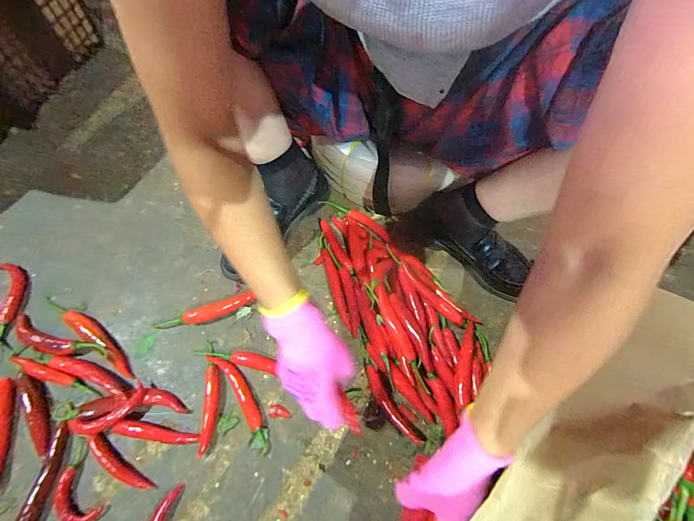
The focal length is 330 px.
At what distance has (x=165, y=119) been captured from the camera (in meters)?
0.288

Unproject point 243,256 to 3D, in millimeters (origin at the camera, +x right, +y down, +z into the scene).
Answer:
(-107, -4, 341)

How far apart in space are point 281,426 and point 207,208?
1.066ft

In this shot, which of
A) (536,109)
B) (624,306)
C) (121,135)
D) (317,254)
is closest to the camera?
(624,306)

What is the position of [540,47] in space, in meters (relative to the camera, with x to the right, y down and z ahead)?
(0.195, -0.215, 0.335)

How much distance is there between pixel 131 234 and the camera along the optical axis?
594 mm

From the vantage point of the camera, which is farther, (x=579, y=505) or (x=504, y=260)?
(x=504, y=260)

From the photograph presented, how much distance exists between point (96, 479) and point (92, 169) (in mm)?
535

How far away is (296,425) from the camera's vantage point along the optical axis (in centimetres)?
47.3

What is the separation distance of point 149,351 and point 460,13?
563mm

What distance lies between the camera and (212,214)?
32.0 cm

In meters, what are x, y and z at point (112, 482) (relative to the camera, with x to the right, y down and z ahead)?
(-0.313, 0.295, 0.443)

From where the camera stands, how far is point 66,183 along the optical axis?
62.9 cm

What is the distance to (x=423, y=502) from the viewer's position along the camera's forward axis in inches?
13.57

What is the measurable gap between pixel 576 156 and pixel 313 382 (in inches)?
12.25

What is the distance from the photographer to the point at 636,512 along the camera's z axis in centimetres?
25.9

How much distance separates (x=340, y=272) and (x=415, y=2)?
0.391 meters

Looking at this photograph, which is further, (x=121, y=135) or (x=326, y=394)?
(x=121, y=135)

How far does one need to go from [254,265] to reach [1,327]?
1.568ft

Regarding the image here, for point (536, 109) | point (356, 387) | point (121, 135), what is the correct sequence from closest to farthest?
point (536, 109)
point (356, 387)
point (121, 135)

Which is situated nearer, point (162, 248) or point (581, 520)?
point (581, 520)

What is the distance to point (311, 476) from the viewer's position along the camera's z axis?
0.452 metres

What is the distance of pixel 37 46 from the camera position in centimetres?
66.1
